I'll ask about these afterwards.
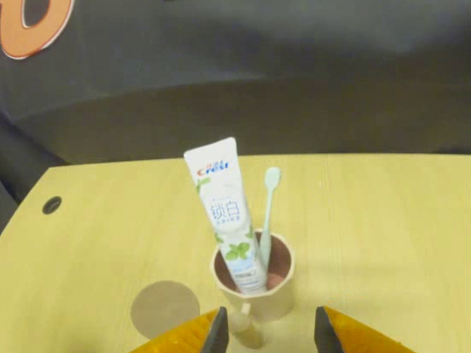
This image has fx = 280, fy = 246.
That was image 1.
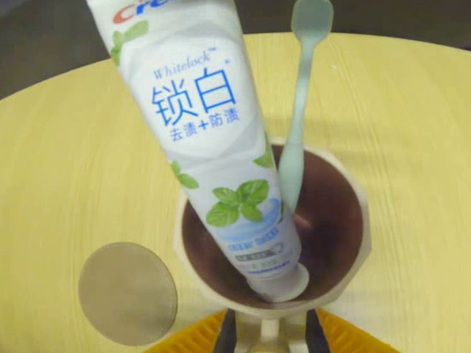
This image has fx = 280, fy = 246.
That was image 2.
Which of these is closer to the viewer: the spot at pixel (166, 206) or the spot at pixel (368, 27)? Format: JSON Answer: {"result": "spot at pixel (166, 206)"}
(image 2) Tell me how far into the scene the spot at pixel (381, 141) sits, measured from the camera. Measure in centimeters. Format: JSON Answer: {"result_cm": 21}
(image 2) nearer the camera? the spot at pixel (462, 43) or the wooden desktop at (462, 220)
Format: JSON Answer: {"result": "wooden desktop at (462, 220)"}
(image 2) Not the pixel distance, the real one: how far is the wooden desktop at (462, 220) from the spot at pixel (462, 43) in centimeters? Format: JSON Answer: {"result_cm": 33}
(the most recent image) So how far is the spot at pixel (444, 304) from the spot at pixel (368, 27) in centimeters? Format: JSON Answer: {"result_cm": 37}
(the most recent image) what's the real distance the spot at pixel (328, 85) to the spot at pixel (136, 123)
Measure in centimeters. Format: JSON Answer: {"result_cm": 18}
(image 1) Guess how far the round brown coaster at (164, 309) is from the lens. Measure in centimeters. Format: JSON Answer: {"result_cm": 28}
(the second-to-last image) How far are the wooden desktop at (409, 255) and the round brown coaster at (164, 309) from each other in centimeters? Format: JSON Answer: {"result_cm": 30}
